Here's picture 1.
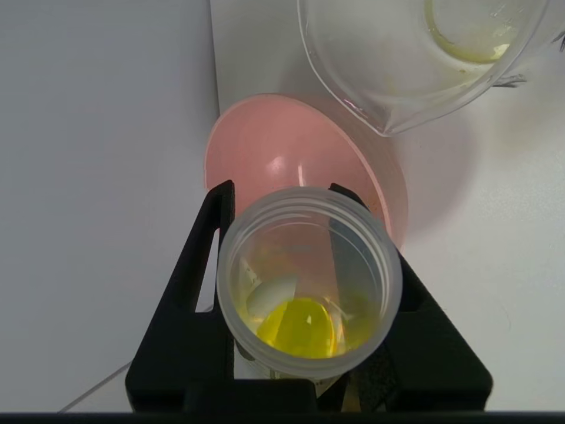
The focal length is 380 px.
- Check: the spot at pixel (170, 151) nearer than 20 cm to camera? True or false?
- False.
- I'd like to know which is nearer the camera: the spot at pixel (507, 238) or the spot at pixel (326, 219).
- The spot at pixel (326, 219) is nearer the lens.
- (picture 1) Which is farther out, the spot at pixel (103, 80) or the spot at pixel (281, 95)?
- The farther one is the spot at pixel (103, 80).
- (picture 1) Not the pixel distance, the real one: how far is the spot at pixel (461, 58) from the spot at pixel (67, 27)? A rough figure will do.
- They're about 24 cm apart.
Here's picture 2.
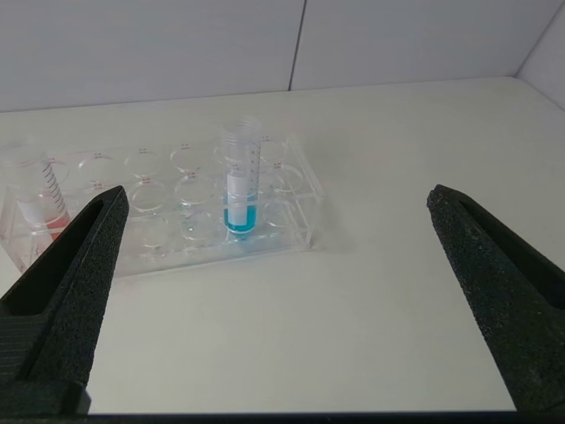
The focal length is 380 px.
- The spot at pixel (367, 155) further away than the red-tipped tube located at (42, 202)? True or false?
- True.
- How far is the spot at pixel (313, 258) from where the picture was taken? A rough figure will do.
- Somewhere near 36 cm.
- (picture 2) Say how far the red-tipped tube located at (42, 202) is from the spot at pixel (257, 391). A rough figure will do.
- Estimated: 21 cm.
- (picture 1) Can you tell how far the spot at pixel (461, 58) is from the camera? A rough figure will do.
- Somewhere near 21 cm.
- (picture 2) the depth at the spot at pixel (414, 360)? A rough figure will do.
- Roughly 32 cm from the viewpoint.
